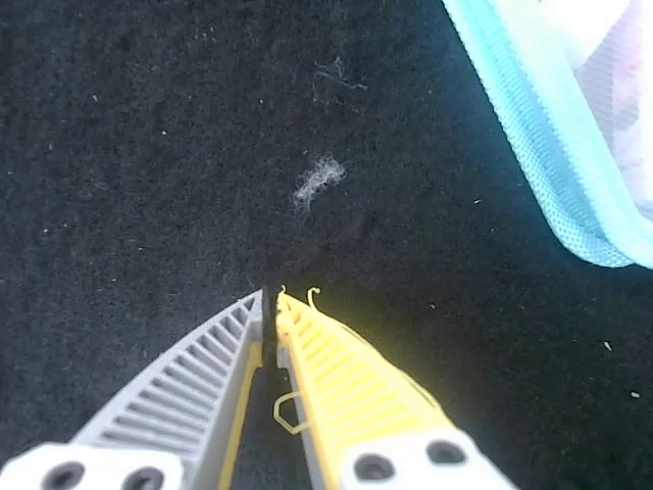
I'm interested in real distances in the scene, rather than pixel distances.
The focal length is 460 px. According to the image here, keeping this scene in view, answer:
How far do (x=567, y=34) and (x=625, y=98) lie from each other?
0.028m

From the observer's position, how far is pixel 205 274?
0.147 metres

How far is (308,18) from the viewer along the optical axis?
0.154m

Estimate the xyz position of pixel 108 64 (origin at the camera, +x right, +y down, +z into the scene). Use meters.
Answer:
(-0.068, -0.057, 0.154)

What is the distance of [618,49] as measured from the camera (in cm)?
15.0

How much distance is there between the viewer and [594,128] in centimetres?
12.3

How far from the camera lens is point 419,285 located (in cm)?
14.5

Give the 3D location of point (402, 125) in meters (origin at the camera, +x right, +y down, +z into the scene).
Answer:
(0.028, -0.037, 0.150)

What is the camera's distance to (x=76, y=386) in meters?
0.146

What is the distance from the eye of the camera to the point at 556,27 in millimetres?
151

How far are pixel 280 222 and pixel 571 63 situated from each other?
106 millimetres

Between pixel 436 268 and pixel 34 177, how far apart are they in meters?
0.132

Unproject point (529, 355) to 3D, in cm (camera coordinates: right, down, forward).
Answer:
(6.6, 3.6, 14.4)

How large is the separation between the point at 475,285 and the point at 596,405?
2.01 inches

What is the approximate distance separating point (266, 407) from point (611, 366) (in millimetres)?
107

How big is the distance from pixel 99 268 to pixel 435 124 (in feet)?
0.383

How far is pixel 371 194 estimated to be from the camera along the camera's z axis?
14.9 centimetres

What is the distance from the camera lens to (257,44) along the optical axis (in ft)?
0.506
